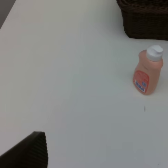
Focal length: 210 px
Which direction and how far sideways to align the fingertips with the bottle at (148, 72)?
Right 6.1 cm.
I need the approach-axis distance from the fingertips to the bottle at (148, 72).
Roughly 25.6 cm.
